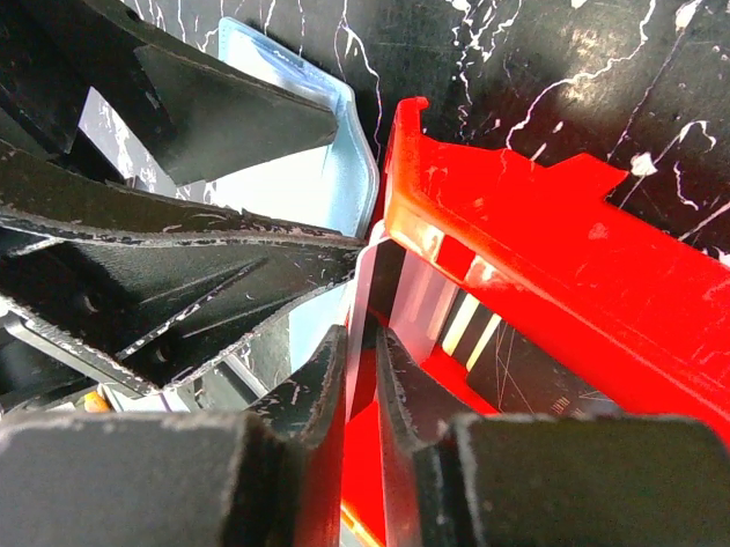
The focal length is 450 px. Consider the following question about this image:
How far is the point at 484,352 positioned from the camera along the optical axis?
185 millimetres

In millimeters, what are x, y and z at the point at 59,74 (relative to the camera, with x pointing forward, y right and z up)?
(149, -100, 65)

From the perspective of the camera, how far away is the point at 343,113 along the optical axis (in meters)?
0.187

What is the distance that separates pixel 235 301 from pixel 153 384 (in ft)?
0.115

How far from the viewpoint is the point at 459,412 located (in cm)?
8.0

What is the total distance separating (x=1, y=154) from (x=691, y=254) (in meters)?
0.160

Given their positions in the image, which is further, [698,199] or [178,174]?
[178,174]

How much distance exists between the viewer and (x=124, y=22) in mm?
152

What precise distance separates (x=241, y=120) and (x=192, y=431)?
167 mm

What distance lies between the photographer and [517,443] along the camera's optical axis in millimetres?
33

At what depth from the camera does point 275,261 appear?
13.2cm

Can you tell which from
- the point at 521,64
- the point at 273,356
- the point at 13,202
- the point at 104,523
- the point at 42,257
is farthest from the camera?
the point at 273,356

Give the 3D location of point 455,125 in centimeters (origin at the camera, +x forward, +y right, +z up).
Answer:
(16.1, 3.2, 5.3)

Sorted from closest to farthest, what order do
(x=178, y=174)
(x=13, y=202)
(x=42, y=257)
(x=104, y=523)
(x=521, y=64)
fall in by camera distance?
(x=104, y=523), (x=13, y=202), (x=42, y=257), (x=521, y=64), (x=178, y=174)

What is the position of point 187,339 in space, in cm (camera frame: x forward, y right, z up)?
(14.7, -5.7, -2.1)

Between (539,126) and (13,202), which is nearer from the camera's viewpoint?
(13,202)

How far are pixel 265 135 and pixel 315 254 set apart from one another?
7.8 centimetres

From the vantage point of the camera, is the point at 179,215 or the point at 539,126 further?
the point at 539,126

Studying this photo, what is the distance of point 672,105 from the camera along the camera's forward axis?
4.56 inches

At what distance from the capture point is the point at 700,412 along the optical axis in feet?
0.240

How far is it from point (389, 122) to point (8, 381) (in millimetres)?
390

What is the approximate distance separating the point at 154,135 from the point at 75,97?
31mm

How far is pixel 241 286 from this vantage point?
0.136 metres
